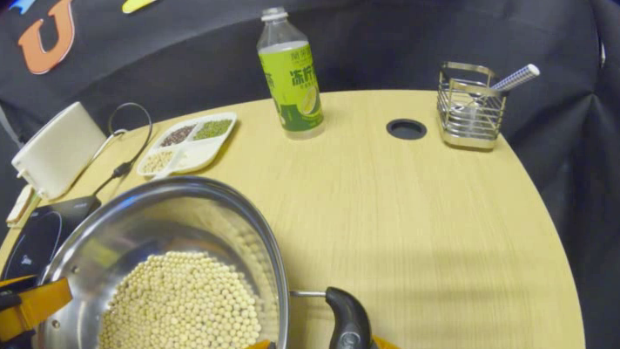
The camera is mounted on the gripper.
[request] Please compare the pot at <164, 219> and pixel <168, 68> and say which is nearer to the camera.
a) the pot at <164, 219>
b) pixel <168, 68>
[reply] a)
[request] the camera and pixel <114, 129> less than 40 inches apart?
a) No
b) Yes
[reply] b)
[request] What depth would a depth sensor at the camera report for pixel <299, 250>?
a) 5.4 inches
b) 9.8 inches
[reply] b)
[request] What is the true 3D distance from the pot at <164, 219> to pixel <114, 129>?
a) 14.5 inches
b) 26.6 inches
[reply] b)
